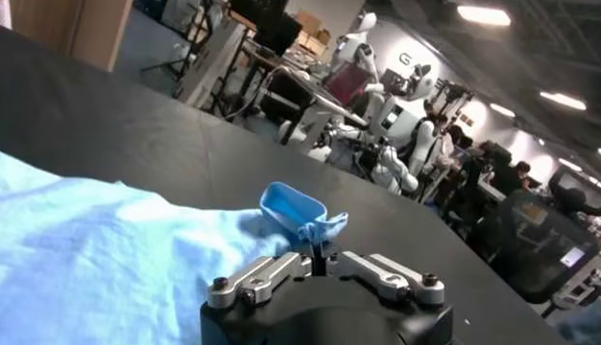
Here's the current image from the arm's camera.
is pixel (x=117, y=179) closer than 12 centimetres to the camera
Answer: Nope.
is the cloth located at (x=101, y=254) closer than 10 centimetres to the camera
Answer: Nope.
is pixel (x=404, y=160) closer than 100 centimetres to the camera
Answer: Nope.
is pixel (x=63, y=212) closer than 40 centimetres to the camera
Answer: Yep.
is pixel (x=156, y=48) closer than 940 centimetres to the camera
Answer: Yep.
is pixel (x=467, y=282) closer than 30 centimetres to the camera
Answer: Nope.
